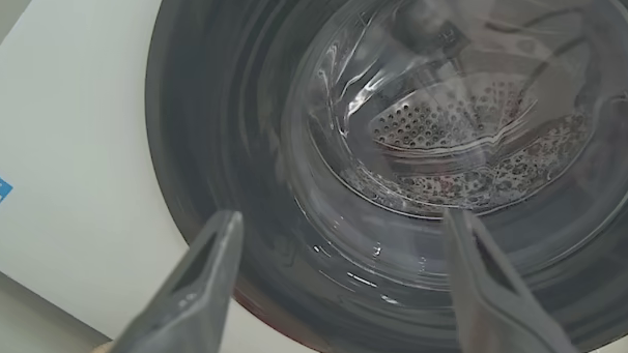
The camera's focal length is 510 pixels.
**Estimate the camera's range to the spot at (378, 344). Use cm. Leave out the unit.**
49.8

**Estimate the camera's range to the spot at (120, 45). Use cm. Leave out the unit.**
41.6

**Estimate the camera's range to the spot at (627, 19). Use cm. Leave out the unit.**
34.3

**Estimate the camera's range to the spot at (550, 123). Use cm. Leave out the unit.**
42.8

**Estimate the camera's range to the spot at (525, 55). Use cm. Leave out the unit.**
39.9

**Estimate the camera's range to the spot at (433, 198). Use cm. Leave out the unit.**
48.9

